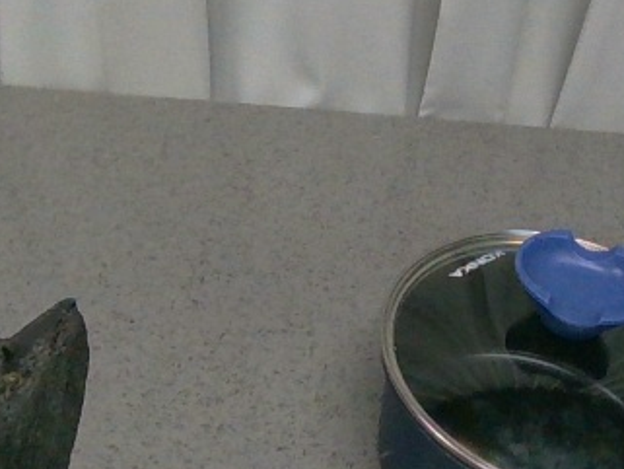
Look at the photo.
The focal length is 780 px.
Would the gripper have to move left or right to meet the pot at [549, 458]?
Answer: It's right for the pot at [549, 458].
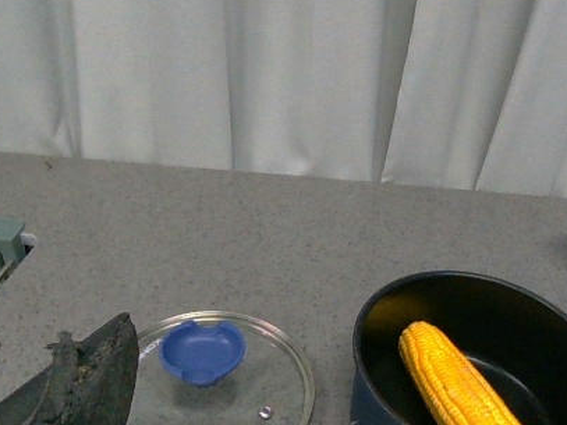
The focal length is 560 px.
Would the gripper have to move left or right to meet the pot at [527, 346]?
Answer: It's right for the pot at [527, 346].
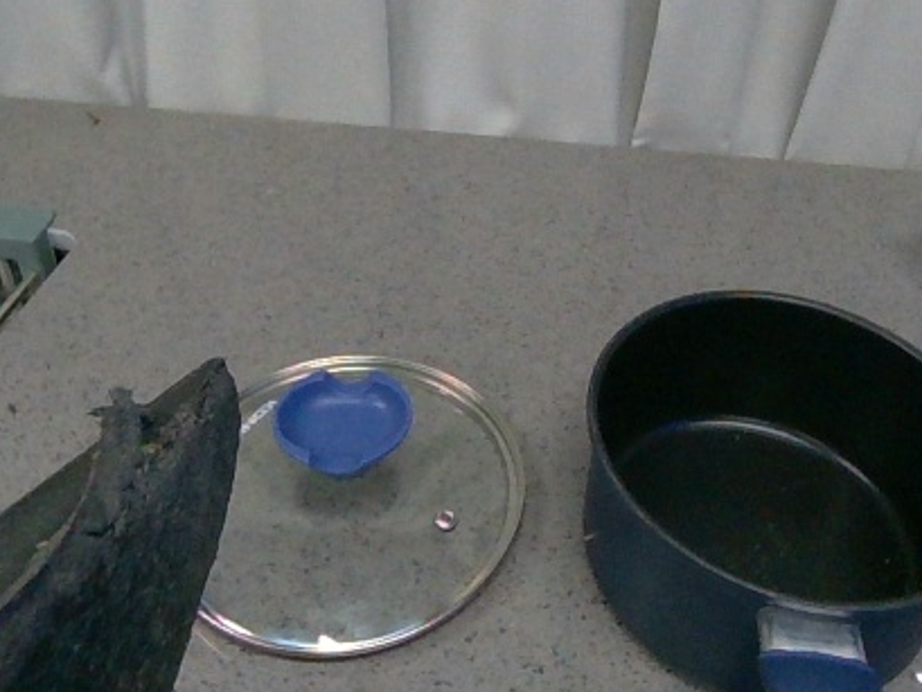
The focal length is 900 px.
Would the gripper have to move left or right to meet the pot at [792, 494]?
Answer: It's right for the pot at [792, 494].
